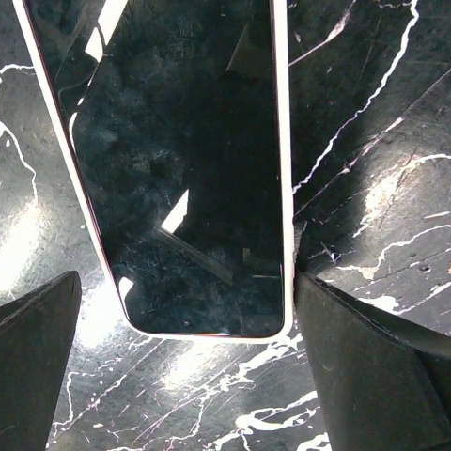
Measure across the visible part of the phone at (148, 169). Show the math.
True size ≈ 7.5 cm
Endpoints: (70, 172), (290, 166)
Size in pixels = sqrt((290 - 70)^2 + (172 - 166)^2) = 220 px
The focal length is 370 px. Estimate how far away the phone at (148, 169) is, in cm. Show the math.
Depth = focal length * true size / size in pixels = 370 * 7.5 / 220 = 12.6 cm
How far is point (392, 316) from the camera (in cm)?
9.3
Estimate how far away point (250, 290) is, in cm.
14.2
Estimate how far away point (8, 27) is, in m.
0.120
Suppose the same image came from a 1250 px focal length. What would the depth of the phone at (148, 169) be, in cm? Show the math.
Depth = focal length * true size / size in pixels = 1250 * 7.5 / 220 = 42.6 cm
